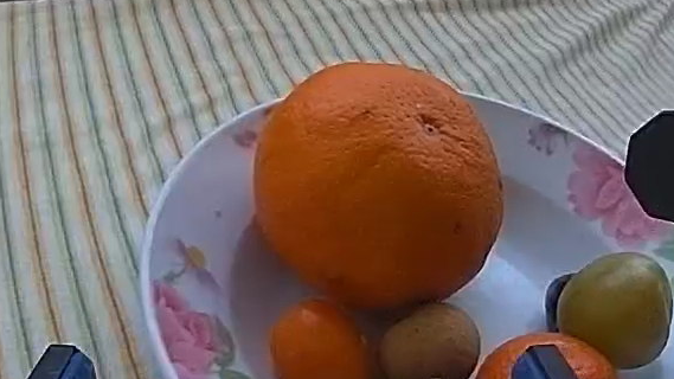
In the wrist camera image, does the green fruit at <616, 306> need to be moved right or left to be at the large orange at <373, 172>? left
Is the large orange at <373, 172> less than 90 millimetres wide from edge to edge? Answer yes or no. yes
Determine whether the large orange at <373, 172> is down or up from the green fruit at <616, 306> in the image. up
